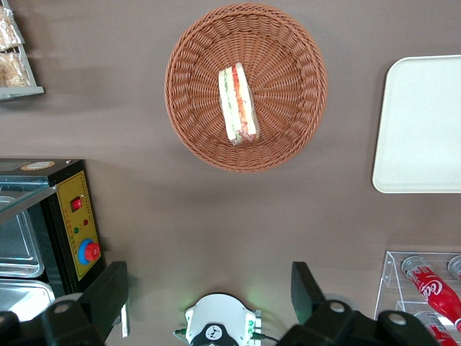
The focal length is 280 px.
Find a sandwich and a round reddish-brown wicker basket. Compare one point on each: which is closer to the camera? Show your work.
Sandwich: pixel (238, 104), depth ≈ 47.5 cm
Round reddish-brown wicker basket: pixel (194, 130), depth ≈ 56.1 cm
Depths: 47.5 < 56.1
Closer: sandwich
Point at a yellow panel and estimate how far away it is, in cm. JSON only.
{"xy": [72, 223], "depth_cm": 58.9}
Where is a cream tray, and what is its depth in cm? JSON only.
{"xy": [421, 122], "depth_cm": 54.1}
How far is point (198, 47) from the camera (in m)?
0.51
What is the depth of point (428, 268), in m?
0.61
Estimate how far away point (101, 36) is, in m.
0.54
